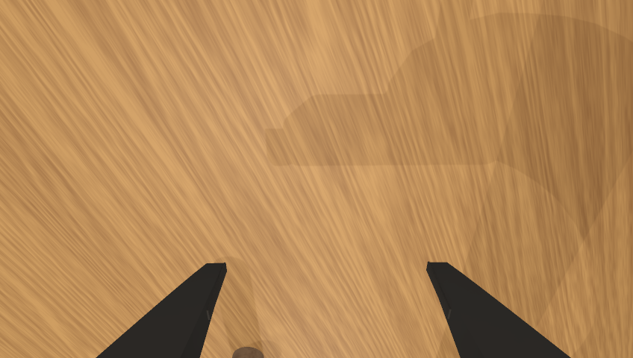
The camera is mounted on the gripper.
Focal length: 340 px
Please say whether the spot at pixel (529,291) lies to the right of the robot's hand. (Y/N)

Y.

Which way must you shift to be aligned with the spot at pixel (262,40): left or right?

Left.

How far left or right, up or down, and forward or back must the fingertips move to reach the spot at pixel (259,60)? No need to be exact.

4 centimeters to the left; 8 centimeters up; 8 centimeters forward.

